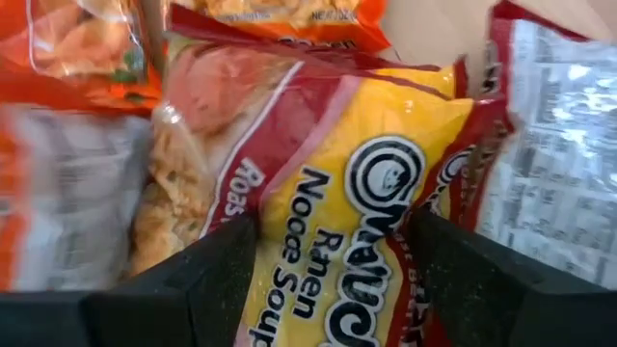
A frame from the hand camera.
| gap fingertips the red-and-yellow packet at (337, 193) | 2.1 centimeters |
